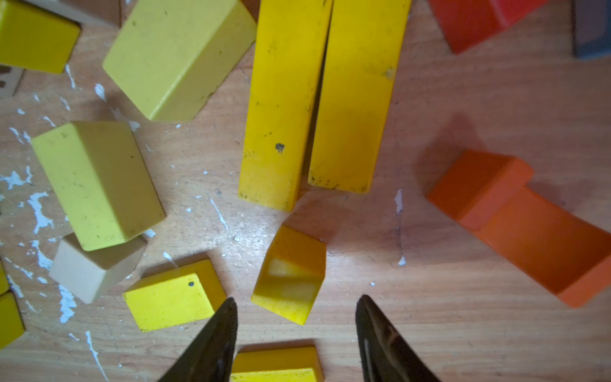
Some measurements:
Question: Would a small pan to the left move the yellow cube at <181, 44> closer to the edge of the picture?
Answer: no

Question: Suppose a cable pulls the yellow cube at <181, 44> and the small yellow block at <179, 296> toward the lens at the same speed. Does the yellow cube at <181, 44> arrive first?
Answer: yes

Question: Measured horizontally, which side edge of the photo is a shorter distance from the small yellow block at <179, 296>: right or left?
Answer: left

Question: Does the small yellow block at <179, 296> miss out on being the less distant of it and the yellow cube at <181, 44> from the lens?
Answer: yes

